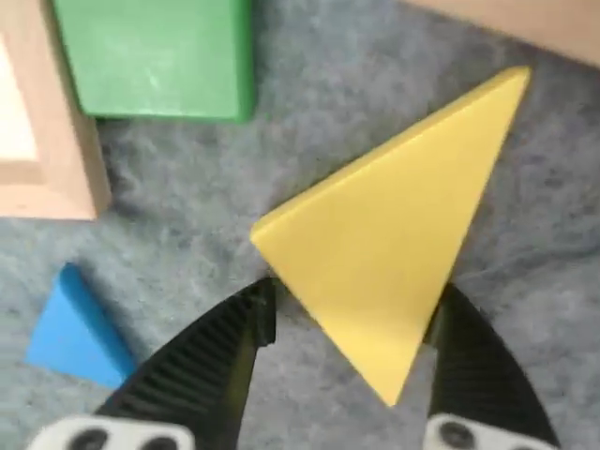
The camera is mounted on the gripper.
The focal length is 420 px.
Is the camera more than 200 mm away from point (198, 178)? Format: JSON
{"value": false}
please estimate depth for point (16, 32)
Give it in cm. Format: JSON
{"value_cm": 7.8}
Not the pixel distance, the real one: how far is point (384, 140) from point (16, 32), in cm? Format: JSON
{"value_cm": 7.5}
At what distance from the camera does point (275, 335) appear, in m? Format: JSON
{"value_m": 0.115}
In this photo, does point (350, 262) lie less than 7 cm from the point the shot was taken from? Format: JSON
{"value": false}
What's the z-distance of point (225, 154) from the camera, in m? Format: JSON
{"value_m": 0.098}
